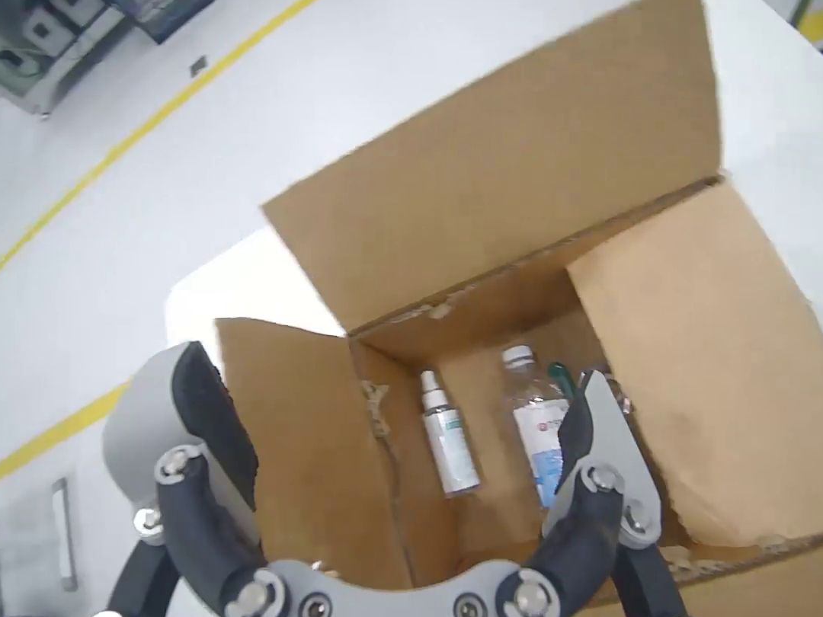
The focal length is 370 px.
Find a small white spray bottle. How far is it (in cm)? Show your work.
Position in the image: (447, 437)
Edges: (425, 370), (464, 492)
Size in pixels = √((464 - 425)² + (492 - 370)²) = 128 px
Physical size ≈ 14.0 cm
Distance = focal length × physical size / size in pixels = 370 × 14.0 / 128 = 40.5 cm
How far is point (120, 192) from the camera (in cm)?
188.0
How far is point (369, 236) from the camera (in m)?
0.275
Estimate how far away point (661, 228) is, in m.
0.255
